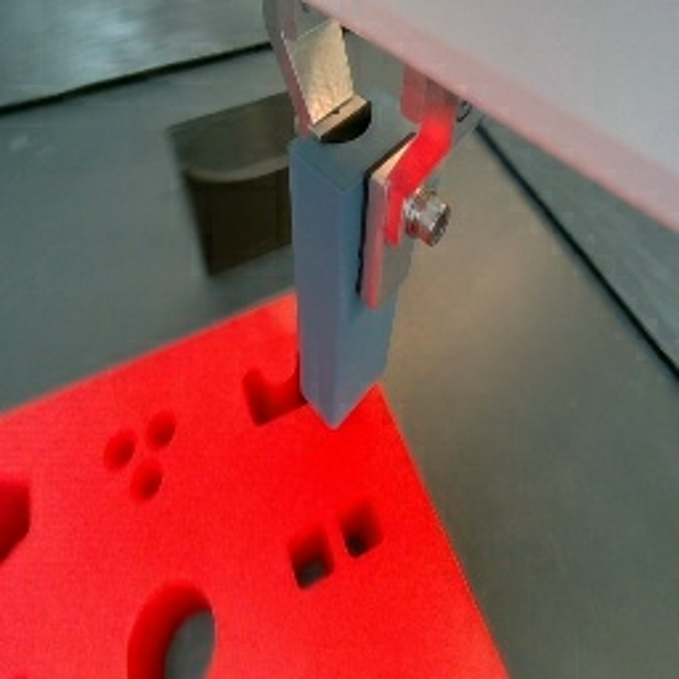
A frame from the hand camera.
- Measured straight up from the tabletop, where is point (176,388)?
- It's 4.9 cm up.
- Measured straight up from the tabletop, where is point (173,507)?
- Its height is 5.0 cm.
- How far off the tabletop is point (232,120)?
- It's 3.2 cm up.
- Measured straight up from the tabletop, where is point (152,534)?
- Its height is 5.0 cm.
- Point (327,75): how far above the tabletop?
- Its height is 17.7 cm.
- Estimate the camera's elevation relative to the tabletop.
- It's 24.2 cm up.
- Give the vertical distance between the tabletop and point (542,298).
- Its height is 0.0 cm.
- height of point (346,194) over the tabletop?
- It's 16.9 cm up.
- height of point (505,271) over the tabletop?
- Its height is 0.0 cm.
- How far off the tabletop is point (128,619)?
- Its height is 5.1 cm.
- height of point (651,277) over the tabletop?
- It's 2.0 cm up.
